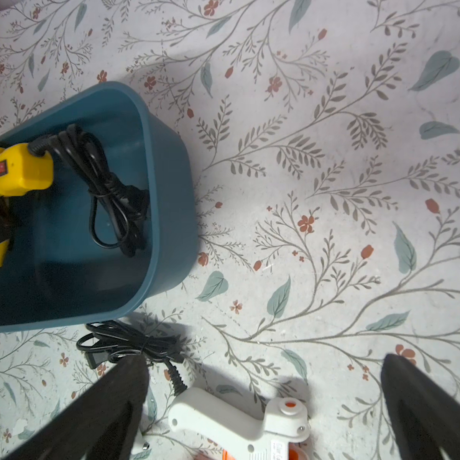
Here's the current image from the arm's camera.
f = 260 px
(1) my fingertips and the white glue gun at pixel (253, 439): how far apart? Measure in cm.
Solution: 12.8 centimeters
